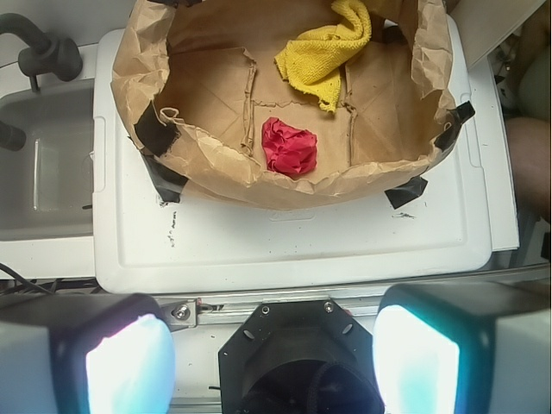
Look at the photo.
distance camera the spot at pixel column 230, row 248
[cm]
29.2 cm.
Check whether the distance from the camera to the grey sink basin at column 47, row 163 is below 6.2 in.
no
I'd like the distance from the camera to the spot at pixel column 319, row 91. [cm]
I'd say 28.5 cm.
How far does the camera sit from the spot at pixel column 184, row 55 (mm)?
About 299 mm from the camera.
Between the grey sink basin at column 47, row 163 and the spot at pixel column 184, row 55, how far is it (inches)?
Roughly 8.0 in.
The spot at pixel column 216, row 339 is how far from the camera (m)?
It's roughly 0.286 m from the lens.
